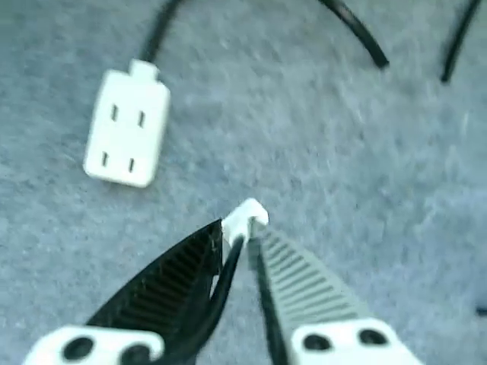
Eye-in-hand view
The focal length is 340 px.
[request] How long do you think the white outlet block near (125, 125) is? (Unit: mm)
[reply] roughly 56 mm
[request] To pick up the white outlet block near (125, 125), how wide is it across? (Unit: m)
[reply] roughly 0.031 m
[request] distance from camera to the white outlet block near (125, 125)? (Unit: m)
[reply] roughly 0.154 m
